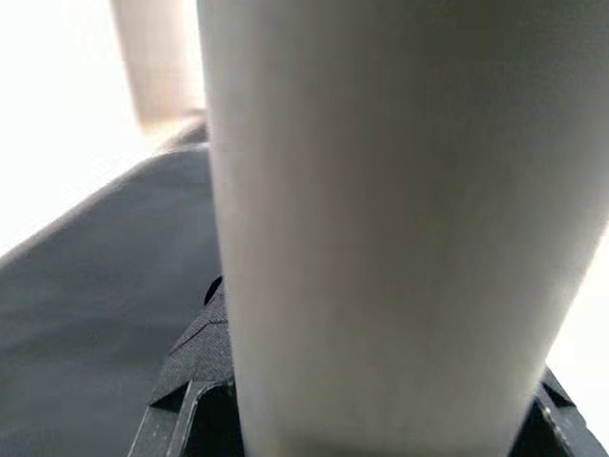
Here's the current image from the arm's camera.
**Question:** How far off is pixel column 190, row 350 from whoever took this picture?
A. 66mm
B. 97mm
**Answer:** A.

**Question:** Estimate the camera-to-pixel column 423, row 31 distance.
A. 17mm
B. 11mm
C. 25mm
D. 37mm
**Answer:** D.

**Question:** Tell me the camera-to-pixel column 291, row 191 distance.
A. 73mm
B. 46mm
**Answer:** B.

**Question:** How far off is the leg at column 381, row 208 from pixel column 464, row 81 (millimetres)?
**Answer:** 16mm.

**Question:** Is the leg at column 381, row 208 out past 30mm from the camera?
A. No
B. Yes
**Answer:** B.

